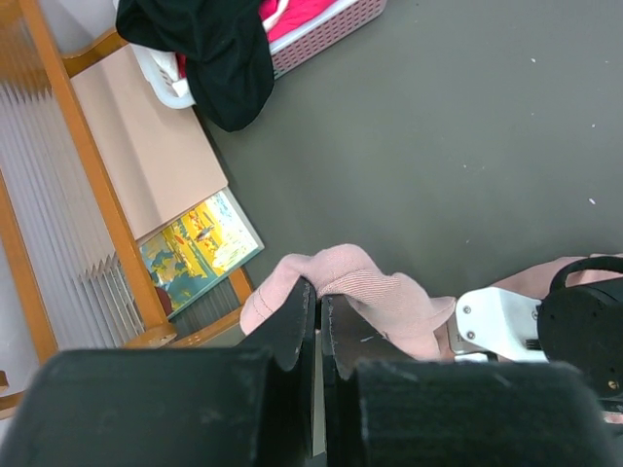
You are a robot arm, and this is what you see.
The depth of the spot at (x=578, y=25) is 0.46 metres.
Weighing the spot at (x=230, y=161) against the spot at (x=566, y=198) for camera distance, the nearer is the spot at (x=566, y=198).
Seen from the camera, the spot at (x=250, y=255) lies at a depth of 0.47 metres.
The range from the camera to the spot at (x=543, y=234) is 0.43 metres.
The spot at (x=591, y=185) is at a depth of 0.43 metres.
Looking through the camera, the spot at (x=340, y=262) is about 0.13 metres away.
